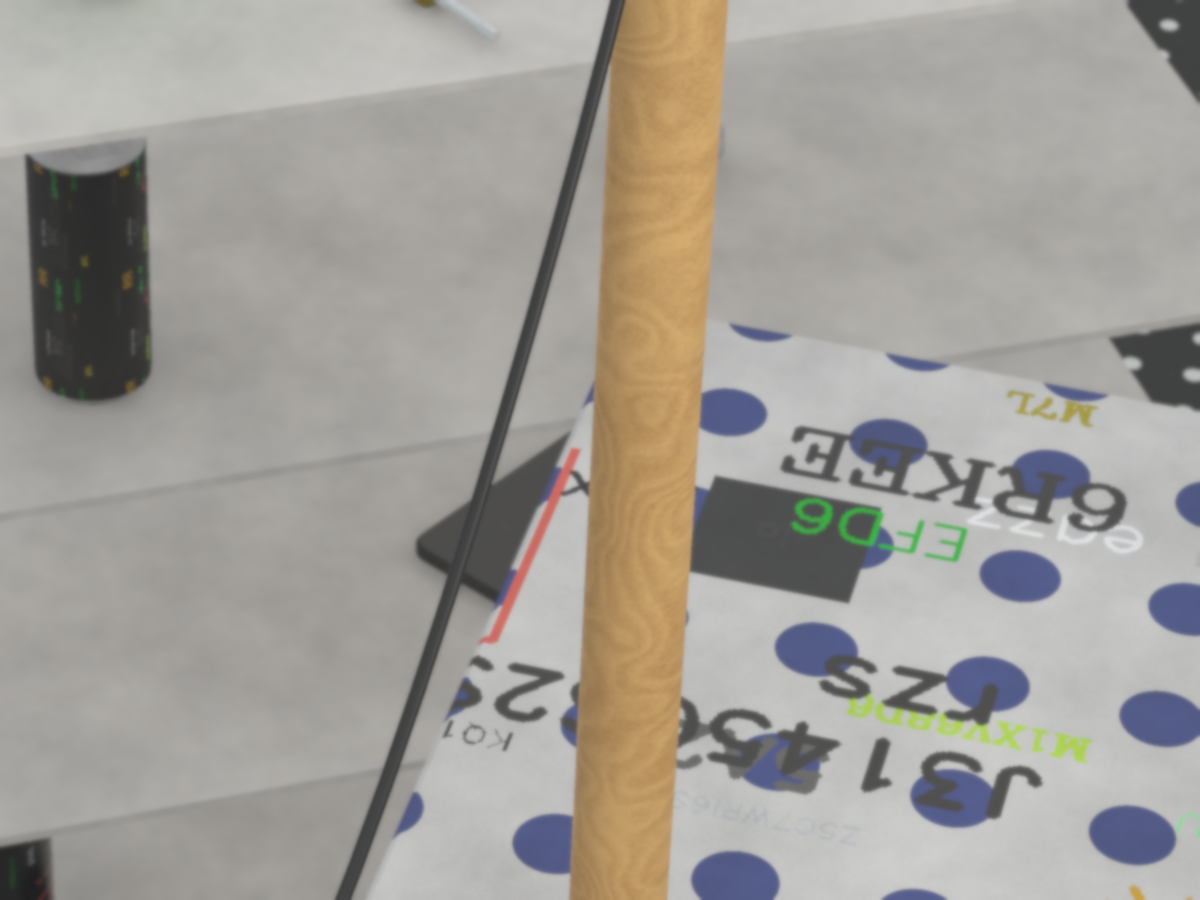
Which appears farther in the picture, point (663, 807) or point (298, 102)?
point (298, 102)

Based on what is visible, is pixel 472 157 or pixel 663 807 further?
pixel 472 157

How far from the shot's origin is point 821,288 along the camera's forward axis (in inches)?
84.76

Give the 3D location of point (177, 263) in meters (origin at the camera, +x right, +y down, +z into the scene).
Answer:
(-0.198, -0.088, 2.148)

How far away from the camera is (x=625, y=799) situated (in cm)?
122.5

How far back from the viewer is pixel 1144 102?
90.05 inches

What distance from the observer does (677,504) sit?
3.826 feet

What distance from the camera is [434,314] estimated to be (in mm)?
2125

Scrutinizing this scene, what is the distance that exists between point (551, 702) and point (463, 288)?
2.392 feet

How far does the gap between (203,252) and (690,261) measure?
105.9 cm

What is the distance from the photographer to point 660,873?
1.249 metres

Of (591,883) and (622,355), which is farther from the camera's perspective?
(591,883)

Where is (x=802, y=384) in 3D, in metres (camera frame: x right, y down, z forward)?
(0.069, -0.022, 1.564)

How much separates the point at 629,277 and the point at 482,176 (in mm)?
1099

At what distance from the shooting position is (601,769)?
1.221 m

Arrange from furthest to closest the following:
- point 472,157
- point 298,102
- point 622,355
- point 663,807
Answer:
point 472,157 > point 298,102 > point 663,807 > point 622,355

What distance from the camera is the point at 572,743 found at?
141.6 centimetres

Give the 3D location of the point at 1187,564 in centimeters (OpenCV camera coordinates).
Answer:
(19.2, 3.7, 149.7)

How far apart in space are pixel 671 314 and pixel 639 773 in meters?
0.152

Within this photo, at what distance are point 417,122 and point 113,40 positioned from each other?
12.72 inches

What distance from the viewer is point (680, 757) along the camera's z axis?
1.413 metres

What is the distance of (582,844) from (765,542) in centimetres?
27.2

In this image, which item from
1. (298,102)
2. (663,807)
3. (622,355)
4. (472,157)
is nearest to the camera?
(622,355)
